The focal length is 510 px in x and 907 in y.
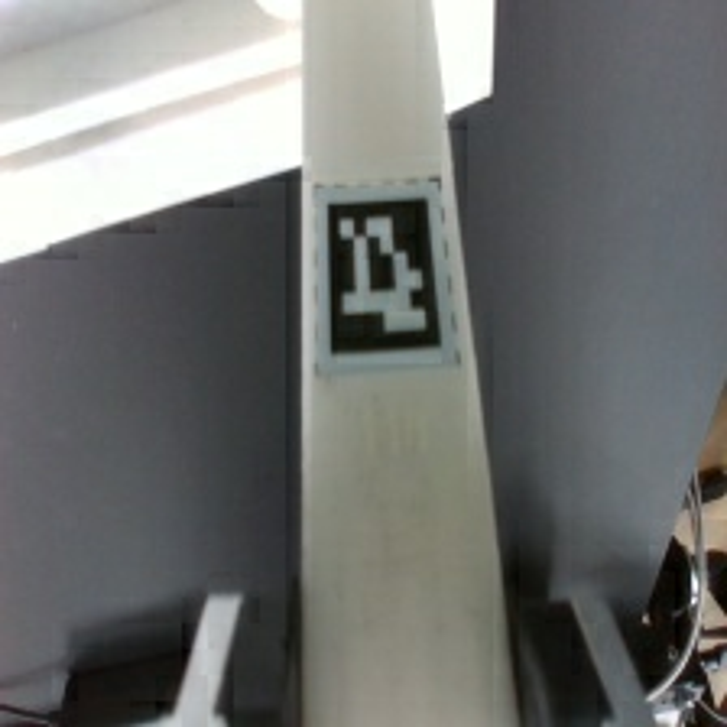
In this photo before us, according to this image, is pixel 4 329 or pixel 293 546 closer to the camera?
pixel 4 329

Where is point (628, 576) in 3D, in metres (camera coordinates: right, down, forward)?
(0.235, 0.111, 0.467)

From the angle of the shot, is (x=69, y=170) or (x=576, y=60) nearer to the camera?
(x=69, y=170)

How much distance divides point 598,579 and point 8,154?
1.519 ft

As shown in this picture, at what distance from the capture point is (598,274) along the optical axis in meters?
0.283

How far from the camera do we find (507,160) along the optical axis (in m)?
0.242

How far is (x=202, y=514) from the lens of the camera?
35.3cm

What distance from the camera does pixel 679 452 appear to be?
0.378m

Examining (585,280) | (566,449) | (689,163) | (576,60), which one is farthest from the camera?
(566,449)

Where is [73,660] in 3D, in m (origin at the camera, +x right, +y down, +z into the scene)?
(-0.249, 0.144, 0.434)

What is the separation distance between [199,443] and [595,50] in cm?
24.6

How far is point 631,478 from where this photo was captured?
15.24 inches

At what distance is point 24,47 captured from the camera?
192 millimetres

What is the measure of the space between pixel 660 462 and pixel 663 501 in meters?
0.040

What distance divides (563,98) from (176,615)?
0.355 meters

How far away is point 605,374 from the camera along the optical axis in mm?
325

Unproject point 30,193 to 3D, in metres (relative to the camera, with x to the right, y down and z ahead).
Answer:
(-0.123, -0.034, 0.187)

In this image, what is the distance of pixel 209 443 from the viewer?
0.317 metres

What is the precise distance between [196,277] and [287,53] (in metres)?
0.104

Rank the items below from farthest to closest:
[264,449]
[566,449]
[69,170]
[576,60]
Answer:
1. [566,449]
2. [264,449]
3. [576,60]
4. [69,170]

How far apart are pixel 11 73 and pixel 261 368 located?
139 mm

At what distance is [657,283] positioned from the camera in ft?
0.957

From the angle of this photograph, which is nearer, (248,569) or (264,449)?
(264,449)
